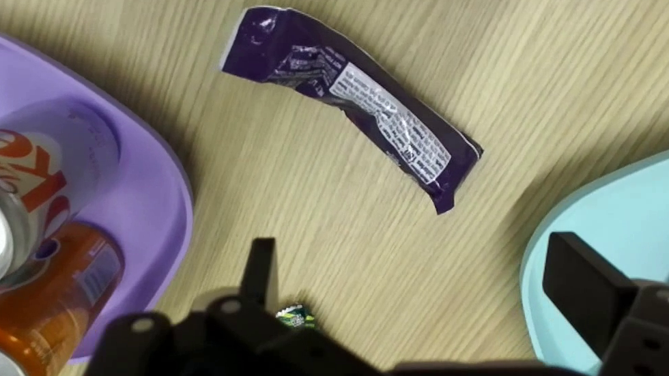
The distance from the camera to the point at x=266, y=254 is 14.3 centimetres.
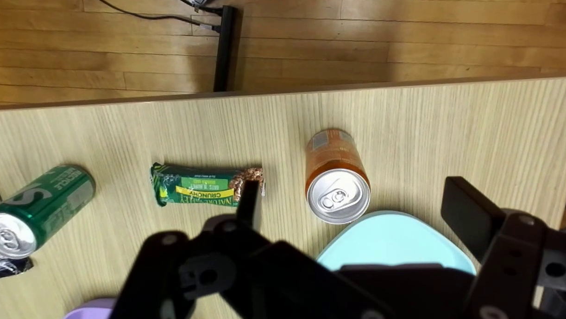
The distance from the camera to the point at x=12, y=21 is 105.2 centimetres.
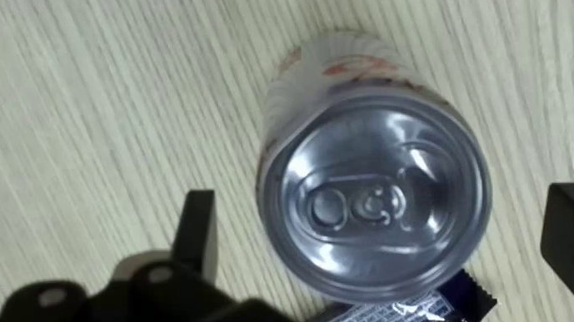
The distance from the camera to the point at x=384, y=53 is 19.4 centimetres.
